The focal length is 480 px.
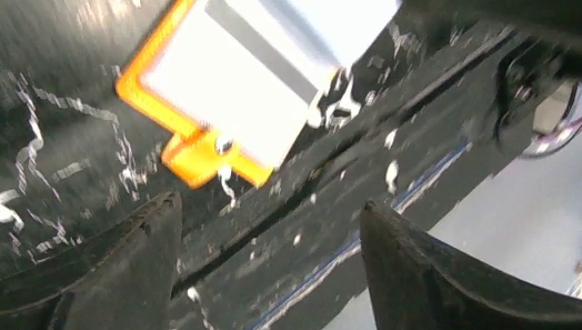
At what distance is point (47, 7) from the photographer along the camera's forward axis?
0.179 metres

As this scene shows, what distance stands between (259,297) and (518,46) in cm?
29.3

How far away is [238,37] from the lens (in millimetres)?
223

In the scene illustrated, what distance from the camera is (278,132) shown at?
258mm

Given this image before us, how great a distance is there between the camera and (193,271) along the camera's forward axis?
28.2 cm

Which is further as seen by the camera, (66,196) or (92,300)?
(66,196)

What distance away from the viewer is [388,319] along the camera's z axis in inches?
4.34

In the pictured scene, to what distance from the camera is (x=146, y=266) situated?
0.109m

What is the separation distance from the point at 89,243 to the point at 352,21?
0.199m

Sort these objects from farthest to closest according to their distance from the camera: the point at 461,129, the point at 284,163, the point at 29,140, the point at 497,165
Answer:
the point at 497,165, the point at 461,129, the point at 284,163, the point at 29,140

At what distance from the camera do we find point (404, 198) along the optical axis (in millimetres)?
382

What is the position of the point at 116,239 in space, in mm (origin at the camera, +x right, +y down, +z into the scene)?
(-38, 16, 103)

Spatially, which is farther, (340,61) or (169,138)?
(340,61)

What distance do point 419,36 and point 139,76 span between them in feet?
0.637

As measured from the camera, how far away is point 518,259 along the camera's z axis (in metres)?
0.580

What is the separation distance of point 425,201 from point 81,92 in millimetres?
290

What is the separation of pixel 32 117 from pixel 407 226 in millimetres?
157

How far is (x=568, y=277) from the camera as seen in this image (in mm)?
732

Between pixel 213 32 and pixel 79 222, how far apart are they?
4.26 inches

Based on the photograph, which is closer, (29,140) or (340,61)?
(29,140)

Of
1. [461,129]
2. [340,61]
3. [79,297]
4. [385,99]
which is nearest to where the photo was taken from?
[79,297]

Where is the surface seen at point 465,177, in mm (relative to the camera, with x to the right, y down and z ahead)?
(153, 10, 426)

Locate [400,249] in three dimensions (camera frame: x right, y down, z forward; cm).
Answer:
(2.3, 1.7, 10.1)
